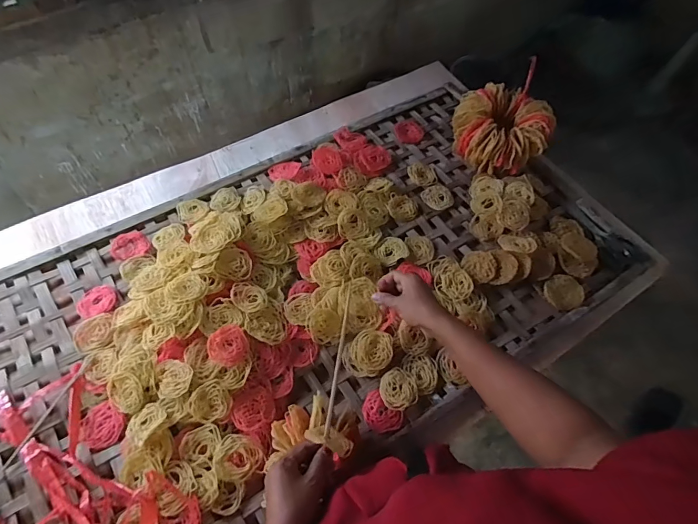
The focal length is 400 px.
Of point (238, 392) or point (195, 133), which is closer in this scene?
point (238, 392)

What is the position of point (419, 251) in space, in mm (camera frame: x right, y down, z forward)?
(137, -21, 789)

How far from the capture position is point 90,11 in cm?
100.1

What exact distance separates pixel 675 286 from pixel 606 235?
3.082 feet

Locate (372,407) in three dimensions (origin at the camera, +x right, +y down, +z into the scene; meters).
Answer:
(0.038, 0.235, 0.652)

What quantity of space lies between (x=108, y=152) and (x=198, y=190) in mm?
644

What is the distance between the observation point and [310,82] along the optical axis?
1503 mm

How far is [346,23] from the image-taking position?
57.25 inches

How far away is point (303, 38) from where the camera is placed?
1376 millimetres

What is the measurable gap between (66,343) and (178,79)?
0.871 metres

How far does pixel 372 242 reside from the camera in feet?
2.596

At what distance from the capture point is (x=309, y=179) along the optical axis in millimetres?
847

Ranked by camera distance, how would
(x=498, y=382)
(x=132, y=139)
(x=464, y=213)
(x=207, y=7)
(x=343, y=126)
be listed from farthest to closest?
1. (x=132, y=139)
2. (x=207, y=7)
3. (x=343, y=126)
4. (x=464, y=213)
5. (x=498, y=382)

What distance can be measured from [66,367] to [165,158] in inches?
35.91

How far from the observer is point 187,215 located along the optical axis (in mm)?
798

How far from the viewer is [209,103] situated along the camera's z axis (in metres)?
1.331

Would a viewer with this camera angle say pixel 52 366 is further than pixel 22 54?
No

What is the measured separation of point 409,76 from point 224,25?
58.8 centimetres

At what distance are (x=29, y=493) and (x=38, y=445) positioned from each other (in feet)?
0.202

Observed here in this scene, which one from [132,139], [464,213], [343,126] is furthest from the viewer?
[132,139]

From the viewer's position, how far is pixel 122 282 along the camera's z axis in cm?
74.1

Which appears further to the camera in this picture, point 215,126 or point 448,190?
point 215,126

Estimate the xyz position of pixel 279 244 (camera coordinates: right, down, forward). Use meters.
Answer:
(-0.132, -0.034, 0.774)
